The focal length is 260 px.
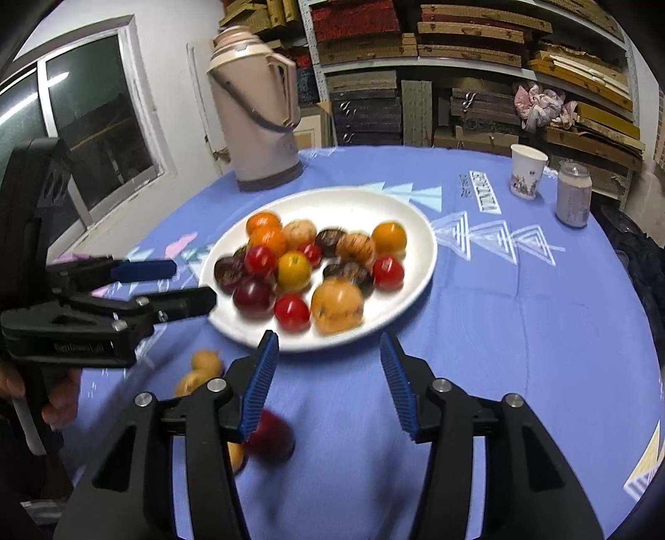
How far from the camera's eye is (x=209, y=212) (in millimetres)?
487

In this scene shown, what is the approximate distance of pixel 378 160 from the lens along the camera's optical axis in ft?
1.714

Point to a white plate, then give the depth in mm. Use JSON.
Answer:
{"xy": [420, 232], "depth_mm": 261}

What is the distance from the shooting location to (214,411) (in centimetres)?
6.2

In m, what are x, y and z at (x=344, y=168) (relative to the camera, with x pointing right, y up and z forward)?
(0.035, 0.227, 0.519)

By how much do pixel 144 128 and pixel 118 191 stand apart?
1.296 feet

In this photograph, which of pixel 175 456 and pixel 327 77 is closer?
pixel 175 456

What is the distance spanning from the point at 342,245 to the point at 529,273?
0.707ft

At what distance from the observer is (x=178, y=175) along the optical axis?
124.0 centimetres

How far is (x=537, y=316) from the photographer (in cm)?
18.1

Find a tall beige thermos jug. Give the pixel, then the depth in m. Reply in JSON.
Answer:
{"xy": [258, 107], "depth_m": 0.404}

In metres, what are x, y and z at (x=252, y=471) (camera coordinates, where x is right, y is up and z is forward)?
(-0.054, -0.141, 0.136)

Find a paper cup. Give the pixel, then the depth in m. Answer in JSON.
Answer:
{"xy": [526, 170], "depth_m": 0.303}

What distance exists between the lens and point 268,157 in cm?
47.8

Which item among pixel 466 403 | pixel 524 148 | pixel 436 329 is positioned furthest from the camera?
pixel 524 148

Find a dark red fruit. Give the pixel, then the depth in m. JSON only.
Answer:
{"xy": [270, 436], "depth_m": 0.131}

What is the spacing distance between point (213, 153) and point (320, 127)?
716 millimetres

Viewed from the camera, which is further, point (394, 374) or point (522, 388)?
point (522, 388)

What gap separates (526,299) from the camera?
19.9 centimetres

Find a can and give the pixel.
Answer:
(574, 192)

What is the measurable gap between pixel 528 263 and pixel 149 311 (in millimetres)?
348

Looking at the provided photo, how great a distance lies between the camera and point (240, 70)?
1.145 ft
